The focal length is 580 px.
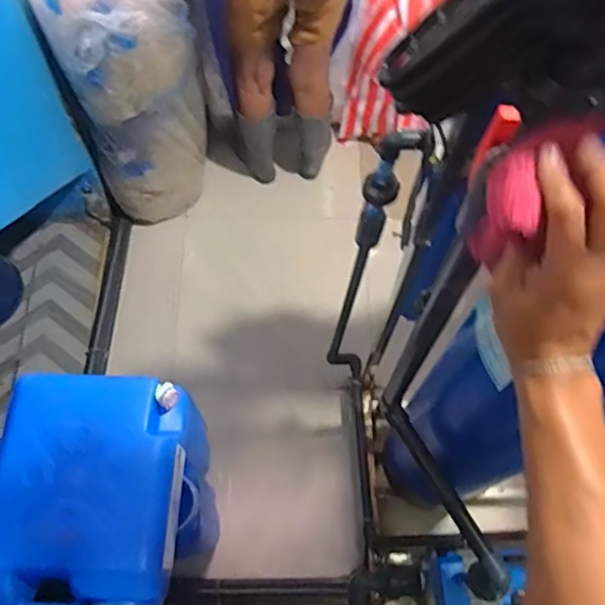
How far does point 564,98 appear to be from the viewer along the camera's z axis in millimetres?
390

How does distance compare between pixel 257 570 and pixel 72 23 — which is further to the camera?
pixel 257 570

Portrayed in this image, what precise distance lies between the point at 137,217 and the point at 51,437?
0.939 m

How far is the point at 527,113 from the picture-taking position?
1.358 feet

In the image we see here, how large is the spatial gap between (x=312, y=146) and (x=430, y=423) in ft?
3.328

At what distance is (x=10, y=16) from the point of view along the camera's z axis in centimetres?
118.1

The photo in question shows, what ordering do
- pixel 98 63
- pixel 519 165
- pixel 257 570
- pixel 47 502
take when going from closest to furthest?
pixel 519 165 < pixel 47 502 < pixel 98 63 < pixel 257 570

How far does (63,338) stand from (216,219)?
599 mm

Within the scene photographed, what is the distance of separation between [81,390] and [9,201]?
16.77 inches

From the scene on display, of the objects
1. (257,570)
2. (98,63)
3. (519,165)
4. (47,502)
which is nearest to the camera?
(519,165)

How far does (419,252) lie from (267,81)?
32.98 inches

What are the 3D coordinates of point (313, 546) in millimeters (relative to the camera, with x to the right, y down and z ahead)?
(29, 624, 1487)

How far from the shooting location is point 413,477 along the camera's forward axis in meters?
1.346

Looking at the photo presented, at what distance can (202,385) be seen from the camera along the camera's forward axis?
1.728m

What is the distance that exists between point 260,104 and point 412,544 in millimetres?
1226

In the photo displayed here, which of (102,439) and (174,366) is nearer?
(102,439)

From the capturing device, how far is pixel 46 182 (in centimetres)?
131.4

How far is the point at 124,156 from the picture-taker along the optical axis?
5.135ft

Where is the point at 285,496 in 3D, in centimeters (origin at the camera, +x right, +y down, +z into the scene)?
(-4.7, 52.2, 156.0)

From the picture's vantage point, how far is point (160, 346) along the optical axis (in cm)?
175.6

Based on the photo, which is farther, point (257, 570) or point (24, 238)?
point (24, 238)

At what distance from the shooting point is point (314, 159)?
1.854 meters

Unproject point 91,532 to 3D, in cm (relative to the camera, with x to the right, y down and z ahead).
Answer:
(-33.9, 37.1, 93.5)
